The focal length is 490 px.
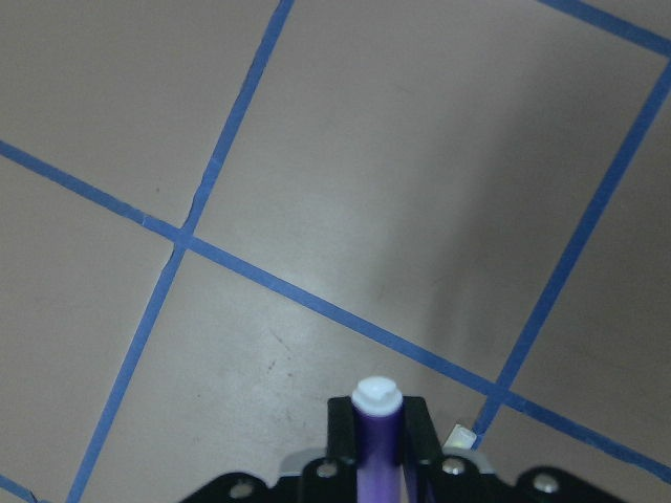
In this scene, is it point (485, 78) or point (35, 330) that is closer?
point (485, 78)

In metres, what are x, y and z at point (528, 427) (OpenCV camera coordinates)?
(0.128, 0.117, 0.326)

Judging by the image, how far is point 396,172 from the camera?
32.1cm

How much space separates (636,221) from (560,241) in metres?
0.05

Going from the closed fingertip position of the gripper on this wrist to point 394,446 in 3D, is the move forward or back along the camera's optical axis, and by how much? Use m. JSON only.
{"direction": "back", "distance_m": 0.035}

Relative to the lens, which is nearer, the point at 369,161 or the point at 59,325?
the point at 369,161

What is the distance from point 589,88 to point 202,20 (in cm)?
25.5

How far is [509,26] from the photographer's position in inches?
12.01

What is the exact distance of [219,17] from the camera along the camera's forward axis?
0.33 m

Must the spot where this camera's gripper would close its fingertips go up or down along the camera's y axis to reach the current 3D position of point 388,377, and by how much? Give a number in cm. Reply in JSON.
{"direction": "down", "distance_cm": 2.8}

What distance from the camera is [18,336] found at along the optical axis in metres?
0.36

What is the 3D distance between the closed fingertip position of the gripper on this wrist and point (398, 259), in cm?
17.7

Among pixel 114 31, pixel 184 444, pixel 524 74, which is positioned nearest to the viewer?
pixel 524 74

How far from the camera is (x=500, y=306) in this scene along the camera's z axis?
32.1 centimetres

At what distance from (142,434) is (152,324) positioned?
0.08 metres

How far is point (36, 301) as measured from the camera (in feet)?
1.18

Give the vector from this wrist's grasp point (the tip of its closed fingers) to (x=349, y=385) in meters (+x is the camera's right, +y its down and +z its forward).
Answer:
(-0.005, 0.034, 0.177)

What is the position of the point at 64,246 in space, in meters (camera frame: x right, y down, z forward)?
(-0.199, -0.005, 0.353)

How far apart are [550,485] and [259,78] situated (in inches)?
11.61

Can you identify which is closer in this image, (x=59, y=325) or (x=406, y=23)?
(x=406, y=23)

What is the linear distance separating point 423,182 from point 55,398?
314mm

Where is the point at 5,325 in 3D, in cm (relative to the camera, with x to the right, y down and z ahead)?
(-25.0, 5.4, 36.4)

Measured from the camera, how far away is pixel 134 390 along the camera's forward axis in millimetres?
357

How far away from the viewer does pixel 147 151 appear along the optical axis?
34.0 cm

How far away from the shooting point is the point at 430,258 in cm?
32.4

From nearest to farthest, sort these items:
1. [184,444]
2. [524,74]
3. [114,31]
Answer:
[524,74] → [114,31] → [184,444]

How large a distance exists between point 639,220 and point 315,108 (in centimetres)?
22.0
